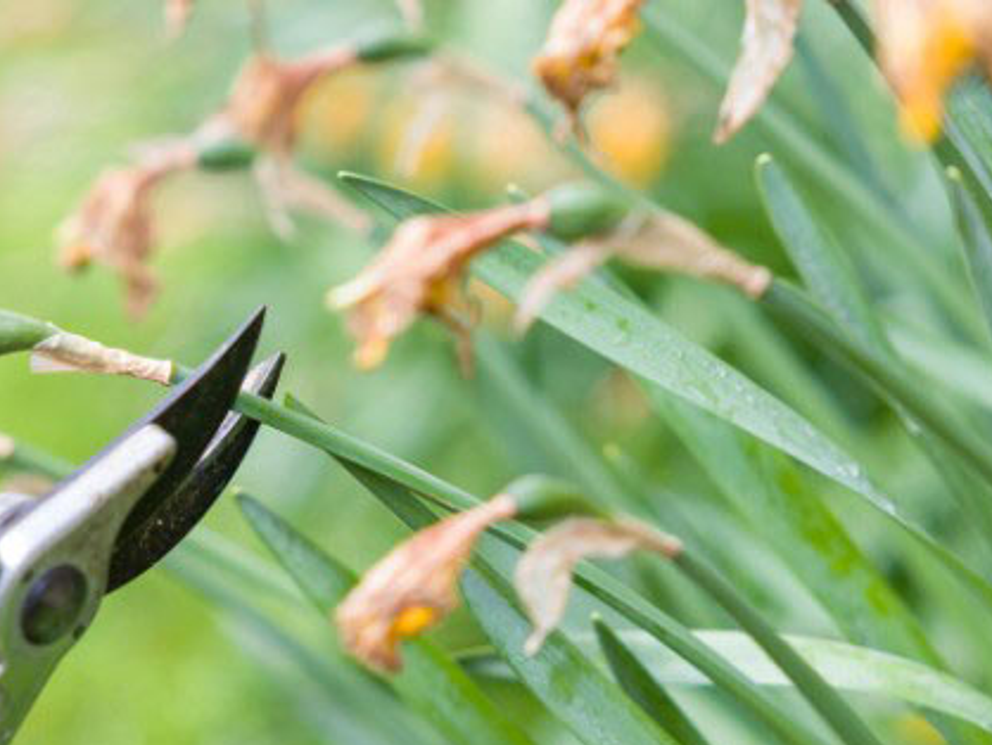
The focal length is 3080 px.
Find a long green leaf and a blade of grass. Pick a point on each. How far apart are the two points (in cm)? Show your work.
Long green leaf: at (651, 349), depth ≈ 67.2 cm
Blade of grass: at (494, 743), depth ≈ 74.7 cm
Gap in the image plane ≈ 9.7 cm
Depth gap = 74.7 - 67.2 = 7.5 cm
Total distance = sqrt(gap in the image plane^2 + depth gap^2) = sqrt(9.7^2 + 7.5^2) = 12.3 cm
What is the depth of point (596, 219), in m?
0.570
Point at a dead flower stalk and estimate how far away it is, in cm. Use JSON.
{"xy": [466, 236], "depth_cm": 58.3}
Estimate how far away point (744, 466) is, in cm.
75.9
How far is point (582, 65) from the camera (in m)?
0.638
